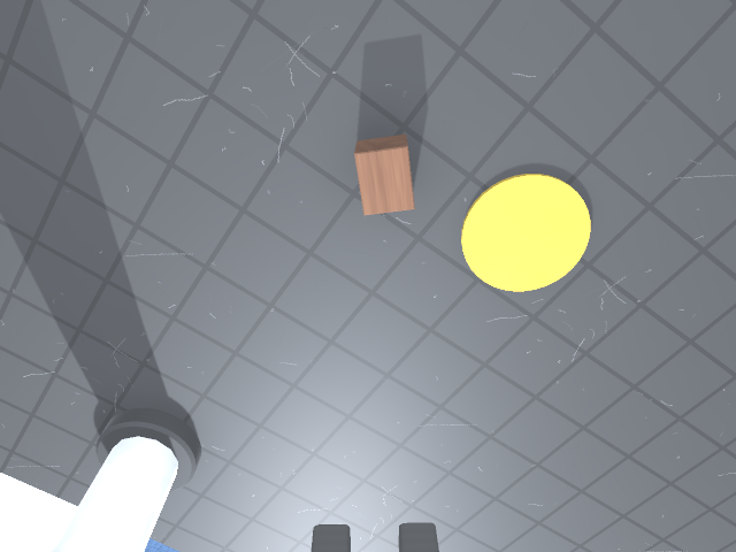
- Left or right: which way must the jaws travel to line up with the coaster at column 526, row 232?
- Relative to my fingers, the coaster is on my right.
- In the wrist cam, what up/down offset separates the end effector's pointing axis from the block?
- Measured in the wrist cam image, the block's vertical distance from the end effector's aim line is 0.5 inches up.
- Check whether the end effector's approach axis comes within 0.9 inches of the spot at column 426, row 191. Answer yes or no.
- No.
- Is the block on the left or right of the gripper as seen in the photo?
- To reach the block, the hand has to go right.
